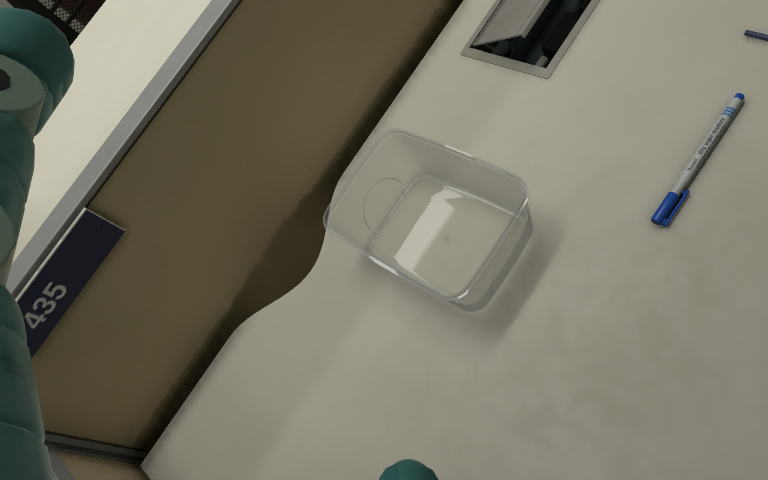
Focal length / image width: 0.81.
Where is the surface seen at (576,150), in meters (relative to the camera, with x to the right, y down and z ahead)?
(0.189, -0.088, 0.614)

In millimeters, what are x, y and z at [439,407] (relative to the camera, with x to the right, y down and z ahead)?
(50, 152, 567)

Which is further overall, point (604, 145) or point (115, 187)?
point (604, 145)

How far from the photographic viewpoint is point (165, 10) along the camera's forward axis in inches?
42.66

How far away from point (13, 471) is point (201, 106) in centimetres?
57.5

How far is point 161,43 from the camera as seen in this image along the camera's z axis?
104.4 centimetres

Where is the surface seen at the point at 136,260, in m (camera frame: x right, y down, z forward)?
(-0.241, 0.020, 0.610)

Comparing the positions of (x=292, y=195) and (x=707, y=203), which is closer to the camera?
(x=707, y=203)

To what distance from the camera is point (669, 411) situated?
48.3cm

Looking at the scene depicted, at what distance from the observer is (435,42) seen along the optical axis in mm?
761

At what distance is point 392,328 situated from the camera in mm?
622

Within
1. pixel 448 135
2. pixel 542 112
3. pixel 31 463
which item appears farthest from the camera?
pixel 448 135

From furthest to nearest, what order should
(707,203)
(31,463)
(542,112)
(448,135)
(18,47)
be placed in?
(448,135)
(542,112)
(707,203)
(18,47)
(31,463)

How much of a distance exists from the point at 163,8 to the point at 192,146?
611 mm

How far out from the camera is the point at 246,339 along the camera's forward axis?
27.52 inches

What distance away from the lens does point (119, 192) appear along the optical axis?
569mm

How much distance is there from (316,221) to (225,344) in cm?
18.2

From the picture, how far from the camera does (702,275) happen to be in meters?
0.514

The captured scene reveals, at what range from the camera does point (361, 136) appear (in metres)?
0.768

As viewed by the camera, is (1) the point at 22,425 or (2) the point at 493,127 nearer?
(1) the point at 22,425

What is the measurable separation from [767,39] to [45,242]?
2.192ft

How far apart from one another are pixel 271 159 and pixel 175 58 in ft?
0.497
